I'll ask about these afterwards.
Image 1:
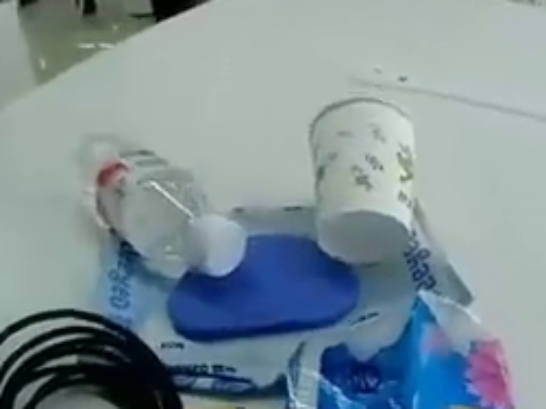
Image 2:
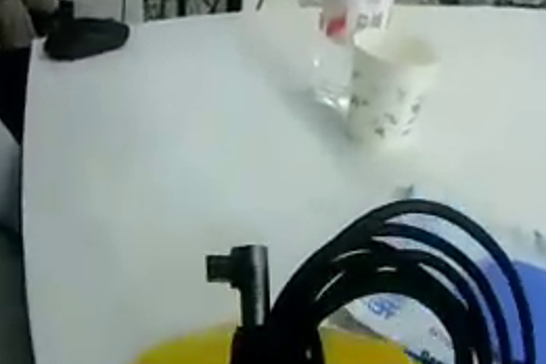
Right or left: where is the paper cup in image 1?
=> right
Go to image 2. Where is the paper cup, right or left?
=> right
